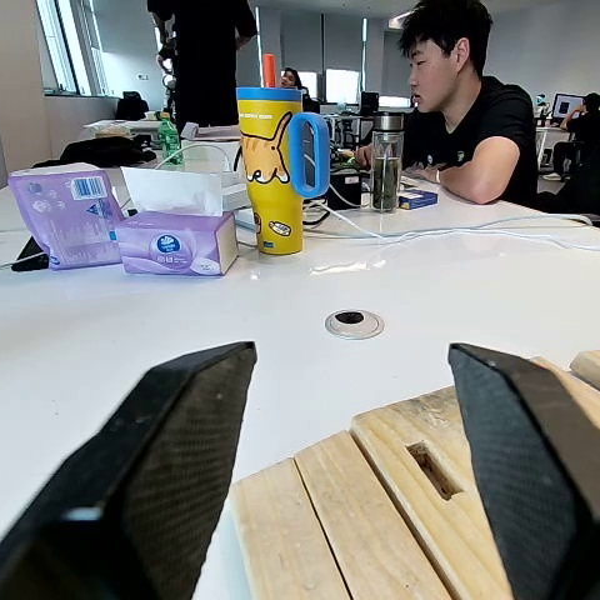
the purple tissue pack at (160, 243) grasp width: 7.3 cm.
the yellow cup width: 11.1 cm.
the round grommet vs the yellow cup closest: The round grommet.
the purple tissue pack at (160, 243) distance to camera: 44.9 cm.
